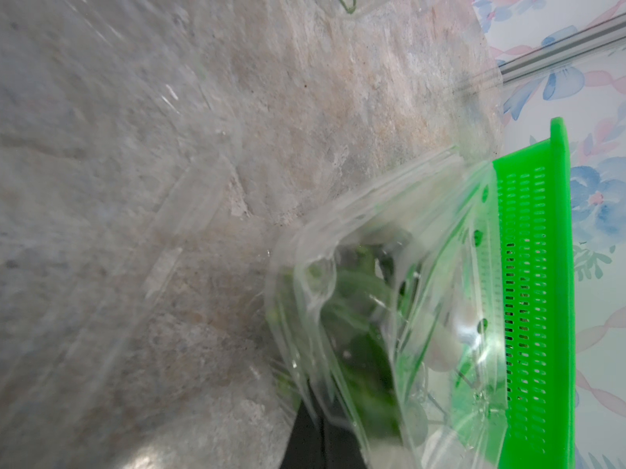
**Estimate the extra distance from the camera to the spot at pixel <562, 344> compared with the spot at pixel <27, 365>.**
Approximately 12.5 centimetres.

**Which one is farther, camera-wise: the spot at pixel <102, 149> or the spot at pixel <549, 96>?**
I'd go with the spot at pixel <549, 96>.

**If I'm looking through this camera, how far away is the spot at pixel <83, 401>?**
The depth is 8.1 centimetres.

